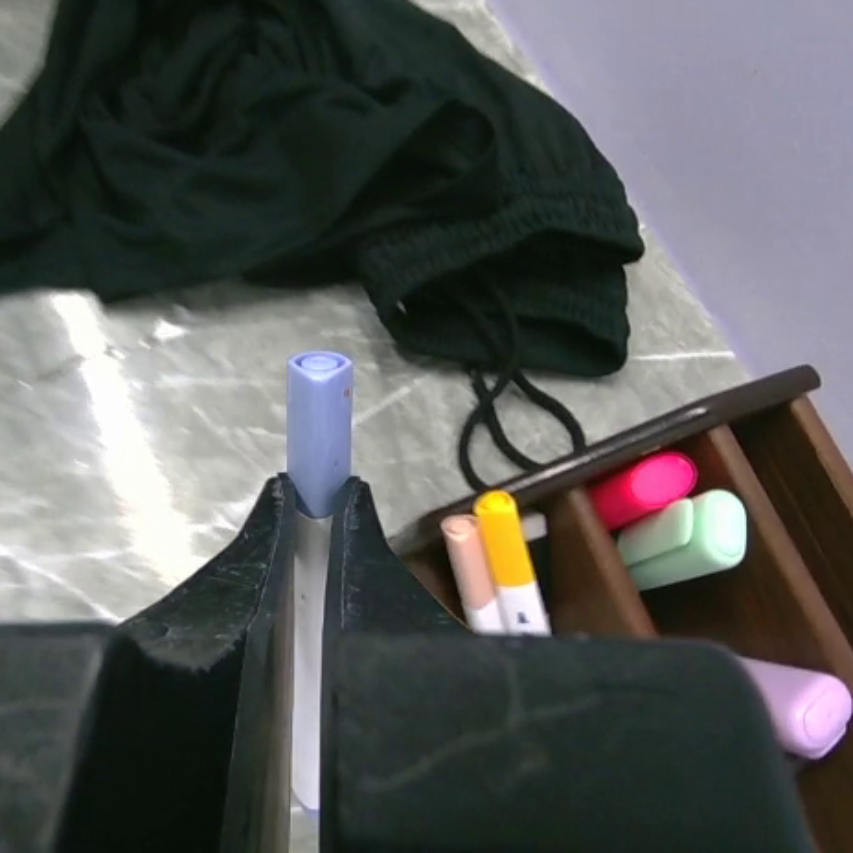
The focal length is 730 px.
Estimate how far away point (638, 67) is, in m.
0.409
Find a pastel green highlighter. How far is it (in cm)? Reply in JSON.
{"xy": [695, 539], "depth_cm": 21.2}
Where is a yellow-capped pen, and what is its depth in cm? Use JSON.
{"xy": [521, 603], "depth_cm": 22.8}
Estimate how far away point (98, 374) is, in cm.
33.0
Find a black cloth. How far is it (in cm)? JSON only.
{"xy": [280, 127], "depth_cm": 35.0}
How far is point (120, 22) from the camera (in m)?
0.353
